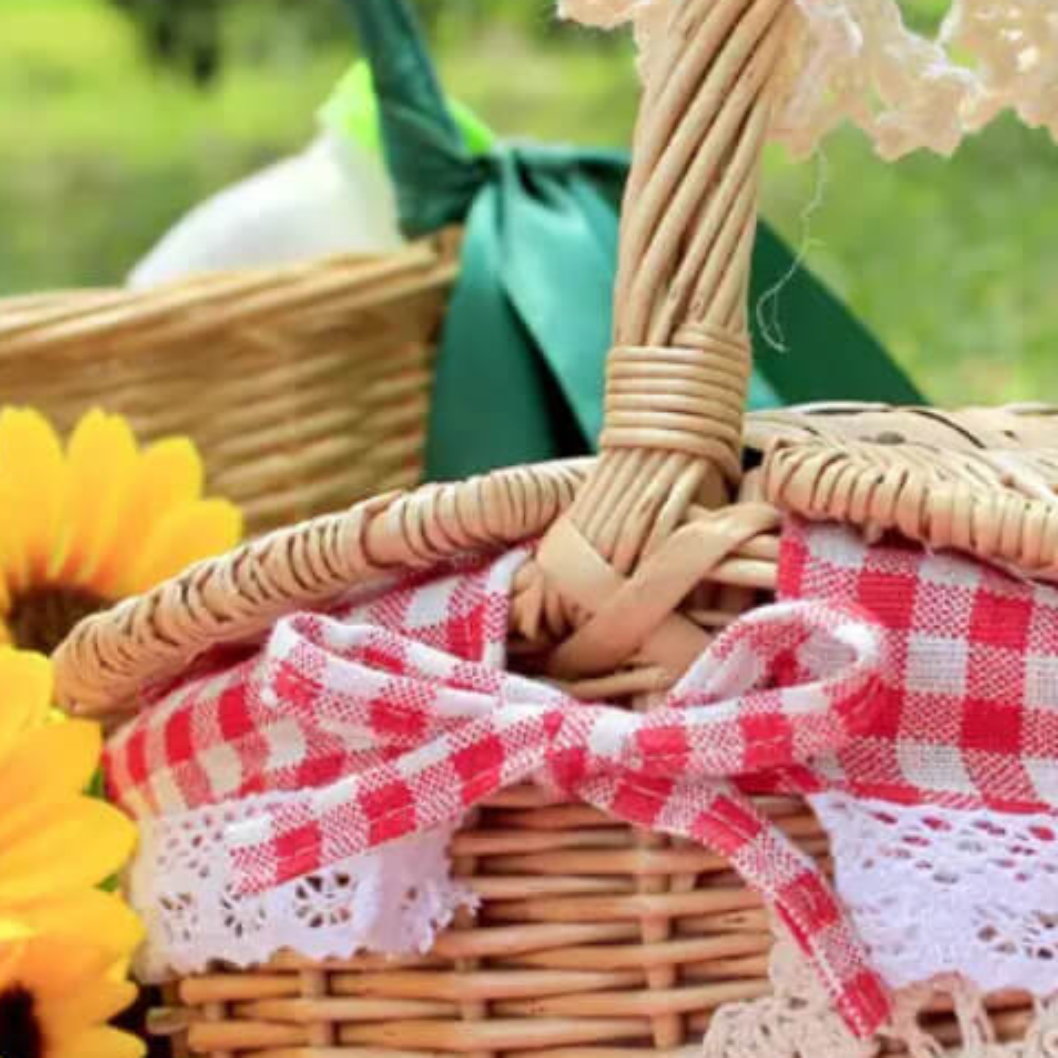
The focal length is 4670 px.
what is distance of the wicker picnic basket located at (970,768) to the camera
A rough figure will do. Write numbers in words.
Eight hundred nine millimetres
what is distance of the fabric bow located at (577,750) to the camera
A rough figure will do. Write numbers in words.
Seven hundred ninety-six millimetres
